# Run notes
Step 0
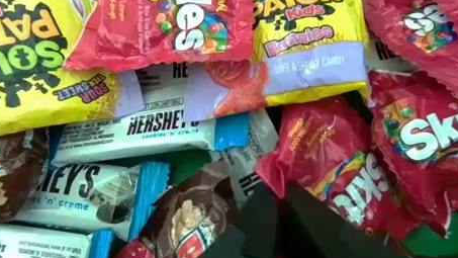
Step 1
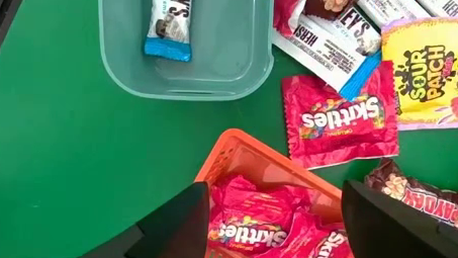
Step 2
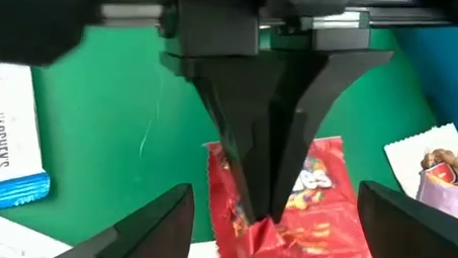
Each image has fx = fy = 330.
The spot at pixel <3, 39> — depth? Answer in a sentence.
From the viewpoint of this photo, the spot at pixel <3, 39> is 6.5 centimetres away.
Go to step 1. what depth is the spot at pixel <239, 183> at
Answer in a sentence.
From where the picture was taken, the spot at pixel <239, 183> is about 24.5 centimetres away.
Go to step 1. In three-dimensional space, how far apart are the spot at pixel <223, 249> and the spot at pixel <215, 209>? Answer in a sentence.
The estimated distance from the spot at pixel <215, 209> to the spot at pixel <223, 249> is 3.6 centimetres.
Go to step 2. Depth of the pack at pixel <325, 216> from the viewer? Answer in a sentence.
The pack at pixel <325, 216> is at a depth of 15.0 centimetres.
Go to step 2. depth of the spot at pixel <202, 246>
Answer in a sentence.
The spot at pixel <202, 246> is at a depth of 15.9 centimetres.
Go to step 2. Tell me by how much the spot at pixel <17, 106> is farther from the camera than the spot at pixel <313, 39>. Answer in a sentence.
The additional distance from the camera to the spot at pixel <17, 106>, beyond the spot at pixel <313, 39>, is 7.4 centimetres.
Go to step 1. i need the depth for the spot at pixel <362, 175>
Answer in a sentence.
Relative to the camera, the spot at pixel <362, 175> sits at a depth of 25.7 centimetres.
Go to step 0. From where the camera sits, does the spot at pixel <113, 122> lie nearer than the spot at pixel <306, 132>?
No
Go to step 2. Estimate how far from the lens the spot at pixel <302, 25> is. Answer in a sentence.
From where the picture was taken, the spot at pixel <302, 25> is about 10.5 centimetres away.
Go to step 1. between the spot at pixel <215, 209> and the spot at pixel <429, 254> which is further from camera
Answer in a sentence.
Between the spot at pixel <215, 209> and the spot at pixel <429, 254>, the one lying at greater depth is the spot at pixel <215, 209>.
